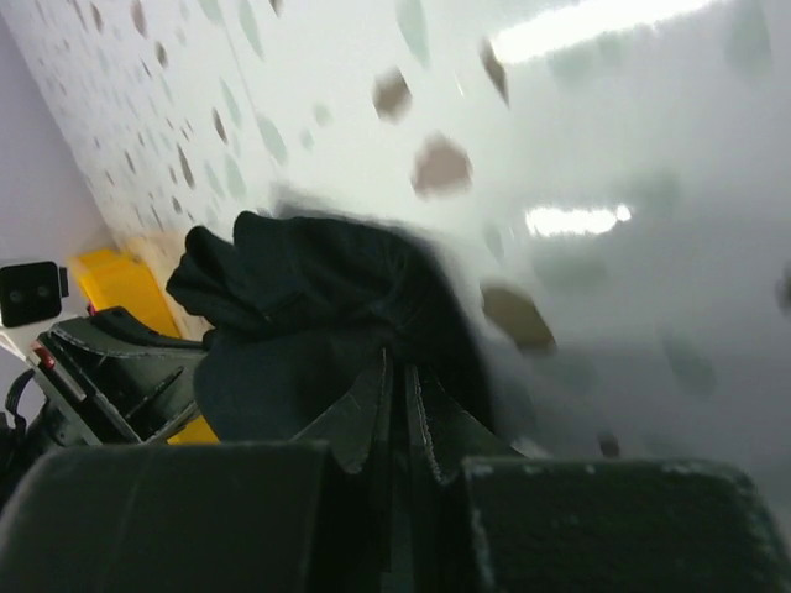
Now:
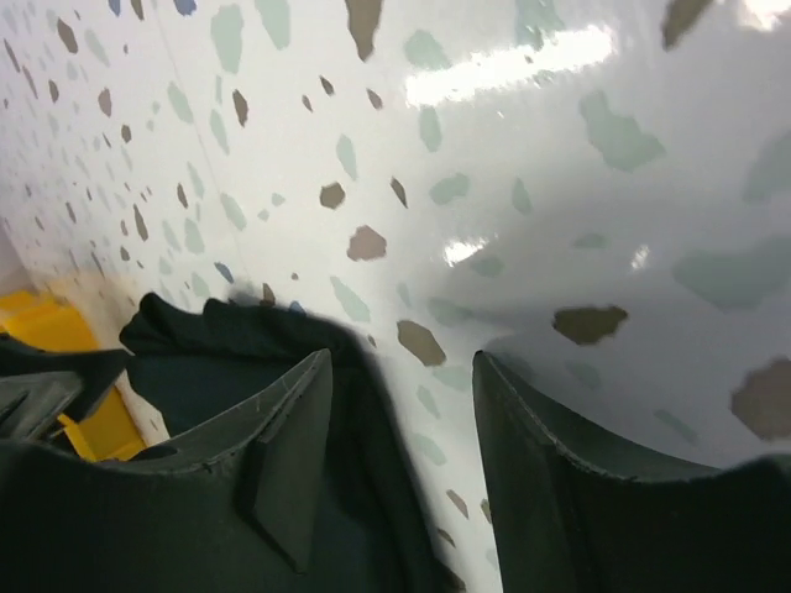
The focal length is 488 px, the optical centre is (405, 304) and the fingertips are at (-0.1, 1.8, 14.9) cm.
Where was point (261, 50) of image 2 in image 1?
out of view
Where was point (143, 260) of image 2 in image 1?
[193, 211]
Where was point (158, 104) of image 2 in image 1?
[187, 6]
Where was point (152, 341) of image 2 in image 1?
[206, 291]
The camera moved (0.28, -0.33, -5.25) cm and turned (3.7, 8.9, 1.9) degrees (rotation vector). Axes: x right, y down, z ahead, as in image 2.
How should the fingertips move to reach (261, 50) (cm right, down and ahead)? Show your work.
In image 1: out of view, so can't triangulate
Depth by eye ≈ 15.7 cm
Right of the camera = (x - centre x) × depth / focal length = (261 - 405) × 15.7 / 488 = -4.6 cm
Down from the camera = (y - centre y) × depth / focal length = (50 - 304) × 15.7 / 488 = -8.2 cm
Offset = (right, down, depth) - fingertips = (-4.6, -8.2, 15.7) - (-0.1, 1.8, 14.9) = (-4.5, -10.0, 0.8) cm
Between the fingers? no
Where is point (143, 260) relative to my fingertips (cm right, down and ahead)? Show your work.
In image 1: (193, 211)
Lens distortion: small
Without the rotation = (193, 211) rotated by (-3.7, -8.9, -1.9) degrees = (96, 246)
Parallax in x = 96 - 143 = -47 px
Pixels from centre = 96 - 405 = -309 px
Depth = (focal length × move right - pixels from centre × move ahead) / parallax = (488 × 0.28 - (-309) × (-5.25)) / (-47) = (136.64 - 1622.25) / (-47) = -1485.61 / (-47) = 31.6 cm
Right of the camera ≈ -17.2 cm
Down from the camera ≈ -2.9 cm
Offset = (right, down, depth) - fingertips = (-17.2, -2.9, 31.6) - (-0.1, 1.8, 14.9) = (-17.1, -4.7, 16.7) cm
Between the fingers? no
